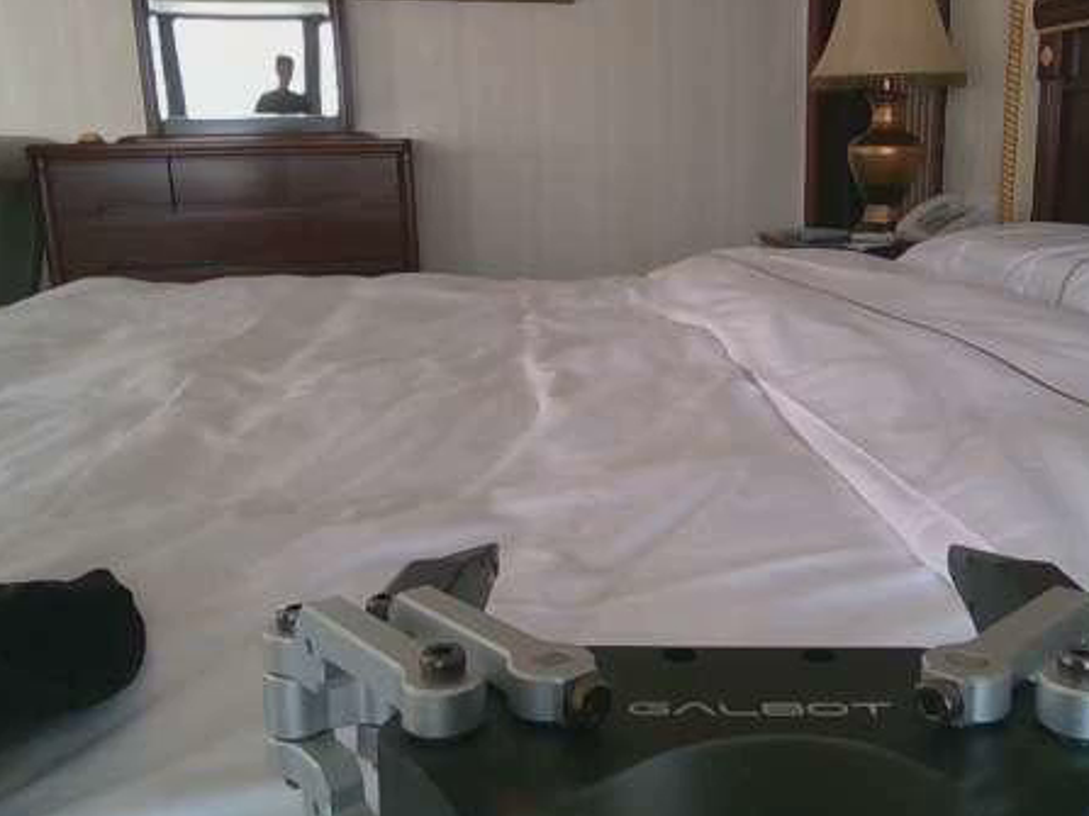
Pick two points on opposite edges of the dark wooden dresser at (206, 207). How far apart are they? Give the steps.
Actual size ≈ 109.5 cm
Edges: (43, 210), (413, 204)
Size in pixels = sqrt((413 - 43)^2 + (210 - 204)^2) = 370 px
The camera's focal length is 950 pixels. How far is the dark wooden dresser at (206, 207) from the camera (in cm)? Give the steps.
Distance from the camera = focal length * actual size / size in pixels = 950 * 109.5 / 370 = 281.1 cm
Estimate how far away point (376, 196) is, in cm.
307.0
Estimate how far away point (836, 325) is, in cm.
101.7
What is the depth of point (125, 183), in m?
2.900
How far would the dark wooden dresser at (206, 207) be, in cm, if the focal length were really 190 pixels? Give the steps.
Distance from the camera = focal length * actual size / size in pixels = 190 * 109.5 / 370 = 56.2 cm
